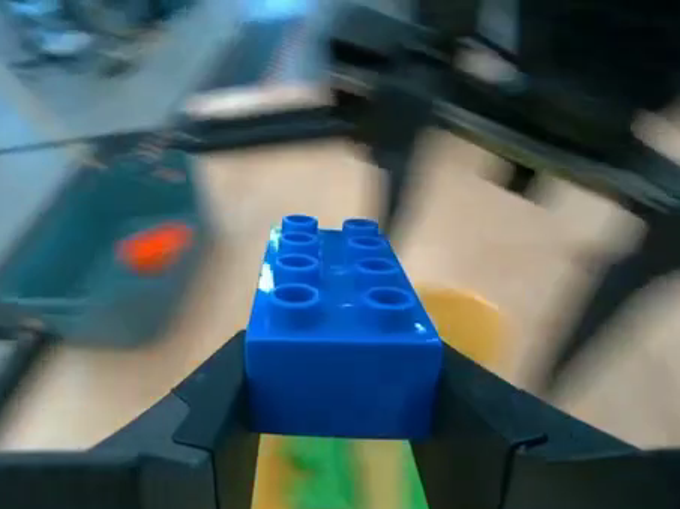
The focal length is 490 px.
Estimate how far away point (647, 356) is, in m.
0.314
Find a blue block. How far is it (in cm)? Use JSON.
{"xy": [344, 344], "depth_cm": 8.2}
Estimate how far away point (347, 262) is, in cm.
11.4
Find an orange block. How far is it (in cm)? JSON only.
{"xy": [150, 249], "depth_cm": 49.1}
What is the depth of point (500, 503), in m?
0.062
